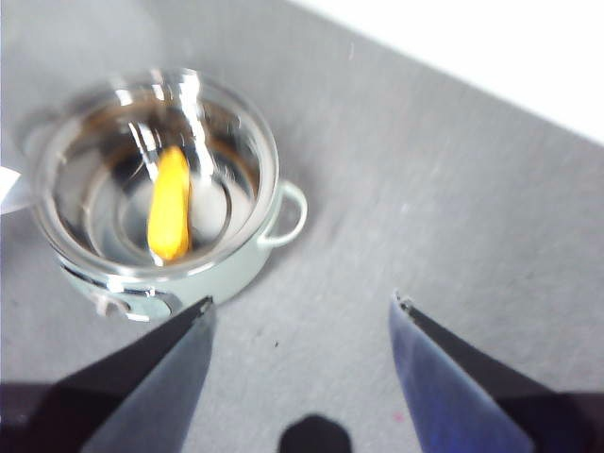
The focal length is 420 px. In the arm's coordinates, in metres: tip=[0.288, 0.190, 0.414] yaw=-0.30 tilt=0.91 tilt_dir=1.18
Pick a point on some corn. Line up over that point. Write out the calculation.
Corn: pixel (171, 204)
Where the gripper would land: (262, 435)
Offset right in the picture ≈ -0.116 m
Offset up in the picture ≈ 0.217 m
Picture right, in the arm's axes = (cos(yaw), sin(yaw)) = (cos(-0.30), sin(-0.30)) = (0.955, -0.296)
Picture up, in the arm's axes = (-sin(yaw), cos(yaw)) = (0.296, 0.955)
Move = offset right * picture right + offset up * picture up = -0.116 * (0.955, -0.296) + 0.217 * (0.296, 0.955) = (-0.047, 0.242) m
New position = tip + move = (0.288, 0.190) + (-0.047, 0.242) = (0.241, 0.432) m
Length of the move = sqrt((-0.047)^2 + 0.242^2) = 0.247 m
Lined up before moving (within 0.02 m)? 0.247 >= 0.02, so no
